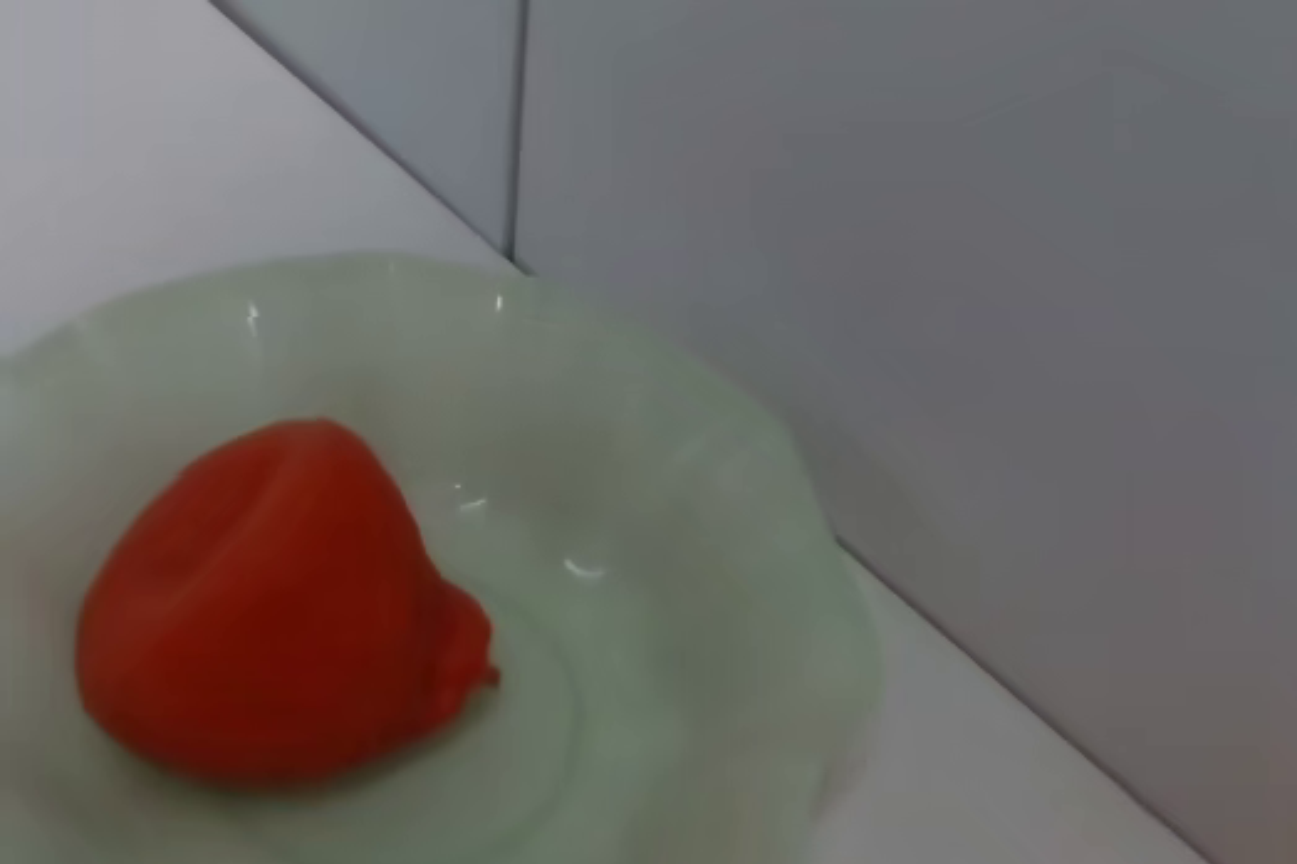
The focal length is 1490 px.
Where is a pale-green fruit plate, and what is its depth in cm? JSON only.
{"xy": [721, 746], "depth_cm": 36.2}
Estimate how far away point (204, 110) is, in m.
0.493
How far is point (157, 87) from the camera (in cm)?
49.5
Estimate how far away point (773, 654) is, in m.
0.373
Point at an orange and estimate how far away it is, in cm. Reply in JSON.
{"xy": [261, 607], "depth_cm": 31.3}
